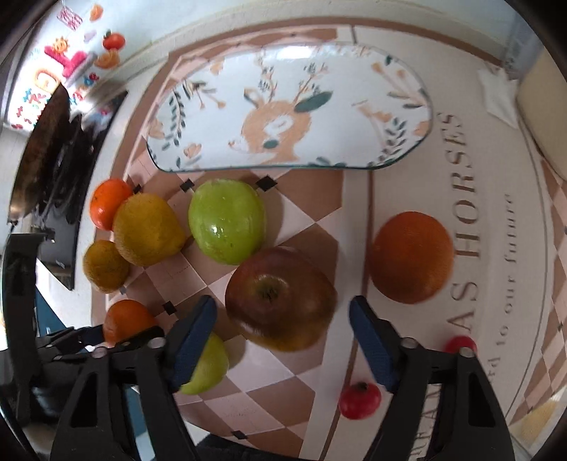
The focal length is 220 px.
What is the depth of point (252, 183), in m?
0.18
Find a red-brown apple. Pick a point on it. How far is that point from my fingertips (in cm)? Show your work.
Where the fingertips would meet: at (283, 301), depth ~ 12.9 cm
Red-brown apple: at (281, 297), depth ~ 10.2 cm
Forward = object depth - fingertip depth = 10.2 - 12.9 = -2.7 cm
Right of the fingertips ~ -0.2 cm
Down from the fingertips ~ -1.0 cm
Distance = sqrt(forward**2 + right**2 + down**2) = sqrt((-2.7)**2 + (-0.2)**2 + (-1.0)**2) = 2.9 cm
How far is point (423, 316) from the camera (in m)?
0.13
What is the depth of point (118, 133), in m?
0.26
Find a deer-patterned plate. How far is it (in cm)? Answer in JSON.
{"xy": [290, 107], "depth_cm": 17.3}
